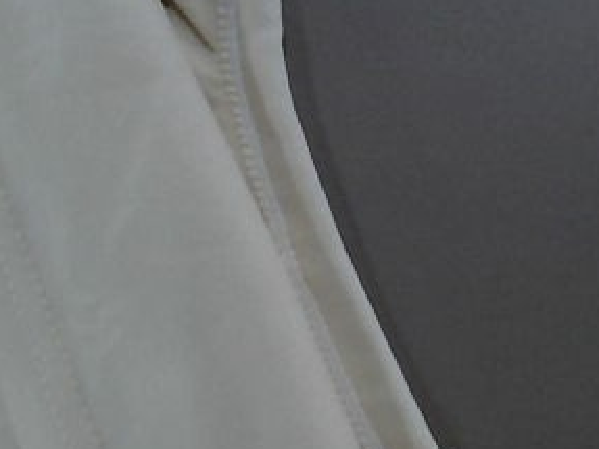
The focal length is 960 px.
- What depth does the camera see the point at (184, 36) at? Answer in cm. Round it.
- 24 centimeters
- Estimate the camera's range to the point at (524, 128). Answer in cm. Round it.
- 22 centimeters
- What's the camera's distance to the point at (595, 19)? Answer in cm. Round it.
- 22 centimeters
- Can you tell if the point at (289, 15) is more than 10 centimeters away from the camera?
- Yes
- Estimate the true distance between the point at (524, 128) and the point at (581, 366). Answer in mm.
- 56 millimeters
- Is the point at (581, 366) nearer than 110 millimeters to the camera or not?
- No
